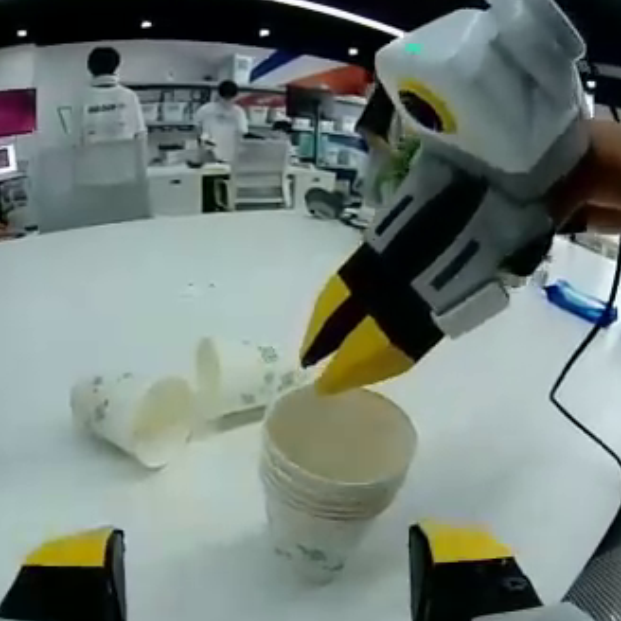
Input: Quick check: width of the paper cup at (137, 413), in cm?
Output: 5.7 cm.
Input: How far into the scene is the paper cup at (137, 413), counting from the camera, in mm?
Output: 273 mm.
